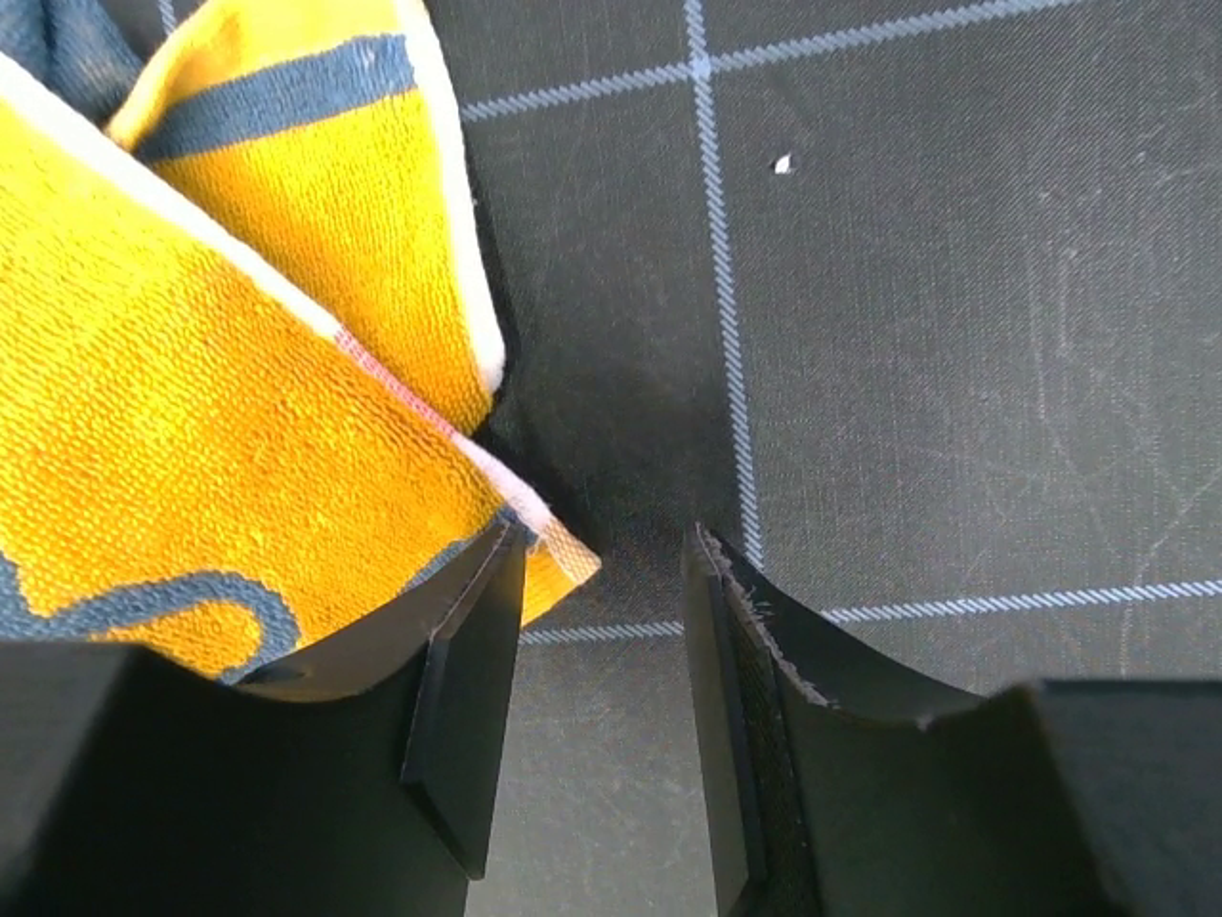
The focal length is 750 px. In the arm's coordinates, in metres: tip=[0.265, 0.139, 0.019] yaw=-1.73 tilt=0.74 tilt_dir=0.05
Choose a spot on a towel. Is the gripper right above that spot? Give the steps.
Towel: at (252, 352)
Going straight down, the gripper lands at: (607, 538)
Error right in the picture ≈ -0.067 m
Error up in the picture ≈ 0.038 m
Picture right, in the arm's axes = (cos(yaw), sin(yaw)) = (cos(-1.73), sin(-1.73)) = (-0.159, -0.987)
Picture up, in the arm's axes = (-sin(yaw), cos(yaw)) = (0.987, -0.159)
Move = error right × picture right + error up × picture up = -0.067 × (-0.159, -0.987) + 0.038 × (0.987, -0.159) = (0.048, 0.060) m
Target = tip + move = (0.265, 0.139) + (0.048, 0.060) = (0.313, 0.199) m
Length of the move = √(0.048² + 0.060²) = 0.077 m
Lined up (within 0.02 m)? 0.077 ≥ 0.02, so no
